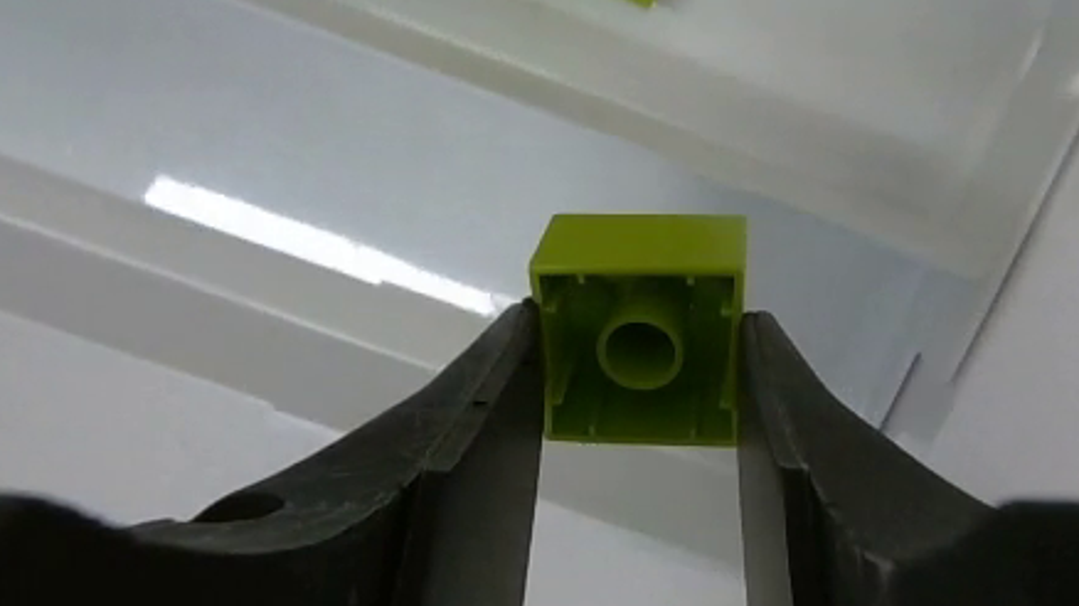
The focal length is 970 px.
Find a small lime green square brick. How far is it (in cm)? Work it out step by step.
Pixel: (639, 294)
Opposite edges: (633, 443), (639, 216)
Size in pixels = sqrt((639 - 633)^2 + (443 - 216)^2) = 227 px
Real size: about 3.5 cm
Distance = focal length * real size / size in pixels = 970 * 3.5 / 227 = 15.0 cm
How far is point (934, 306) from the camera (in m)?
0.22
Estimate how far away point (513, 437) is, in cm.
11.9
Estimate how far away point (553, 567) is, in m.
0.26
